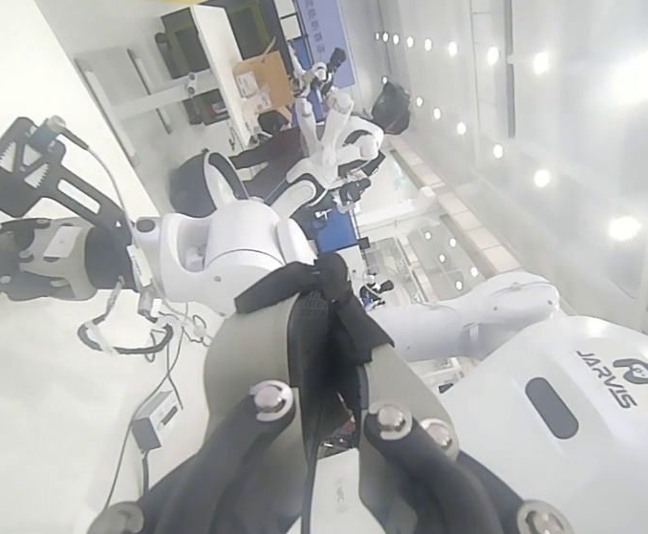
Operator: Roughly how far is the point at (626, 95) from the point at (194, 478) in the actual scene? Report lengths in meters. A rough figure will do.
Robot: 5.33m
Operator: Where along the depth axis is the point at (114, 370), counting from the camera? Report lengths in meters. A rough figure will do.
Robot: 0.54m
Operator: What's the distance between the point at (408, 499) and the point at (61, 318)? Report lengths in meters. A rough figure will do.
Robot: 0.52m
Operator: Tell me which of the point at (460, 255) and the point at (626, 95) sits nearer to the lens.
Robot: the point at (626, 95)
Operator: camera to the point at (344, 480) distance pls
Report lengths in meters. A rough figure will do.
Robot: 0.43m
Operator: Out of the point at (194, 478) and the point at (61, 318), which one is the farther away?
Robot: the point at (61, 318)
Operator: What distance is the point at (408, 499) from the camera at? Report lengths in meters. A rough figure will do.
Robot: 0.08m
